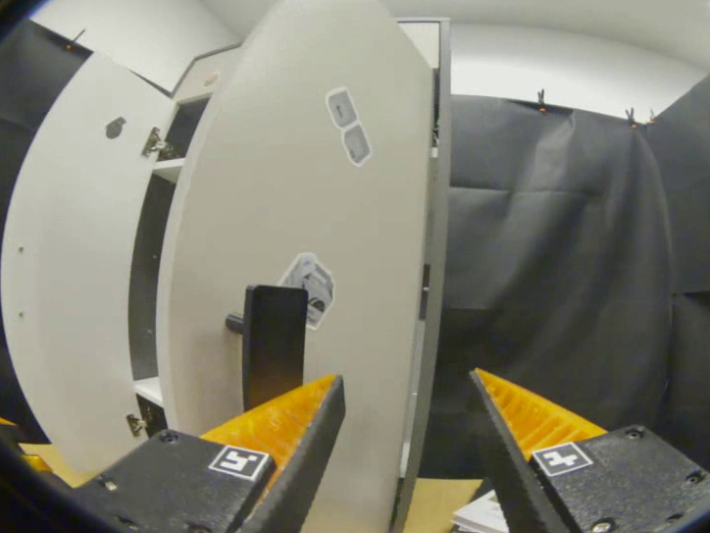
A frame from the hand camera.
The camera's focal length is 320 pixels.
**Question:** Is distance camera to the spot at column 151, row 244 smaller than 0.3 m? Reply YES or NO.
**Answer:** NO.

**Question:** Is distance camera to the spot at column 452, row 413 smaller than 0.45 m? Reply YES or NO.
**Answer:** NO.

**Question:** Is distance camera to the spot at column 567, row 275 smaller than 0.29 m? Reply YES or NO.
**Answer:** NO.

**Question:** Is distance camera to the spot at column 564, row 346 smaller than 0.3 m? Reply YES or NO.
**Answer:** NO.

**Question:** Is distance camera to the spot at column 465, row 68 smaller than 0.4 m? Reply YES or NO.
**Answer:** NO.

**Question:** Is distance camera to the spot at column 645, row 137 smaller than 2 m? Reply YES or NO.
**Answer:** YES.

